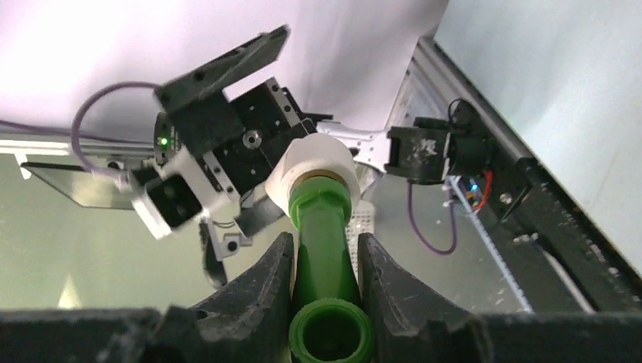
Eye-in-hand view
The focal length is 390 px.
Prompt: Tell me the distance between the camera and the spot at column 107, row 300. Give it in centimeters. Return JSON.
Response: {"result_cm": 147.4}

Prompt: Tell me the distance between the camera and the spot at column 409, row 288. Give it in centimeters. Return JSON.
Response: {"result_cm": 8.8}

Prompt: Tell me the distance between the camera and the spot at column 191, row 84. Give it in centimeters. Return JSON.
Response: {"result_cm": 29.4}

